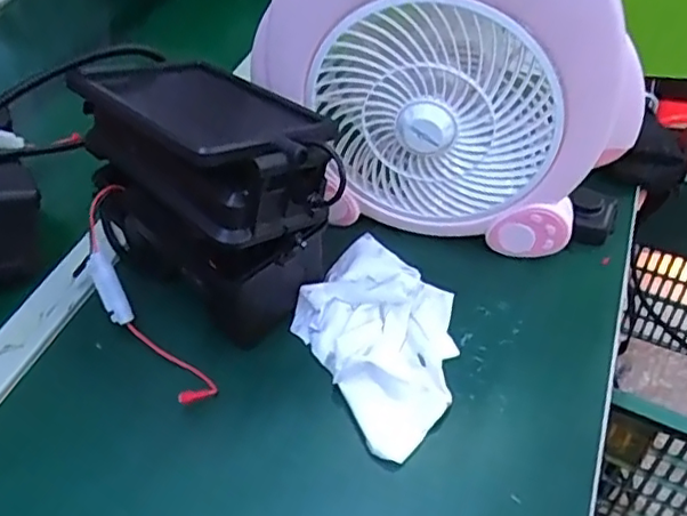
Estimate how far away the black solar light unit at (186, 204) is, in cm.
51.1
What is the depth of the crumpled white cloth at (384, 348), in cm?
50.0
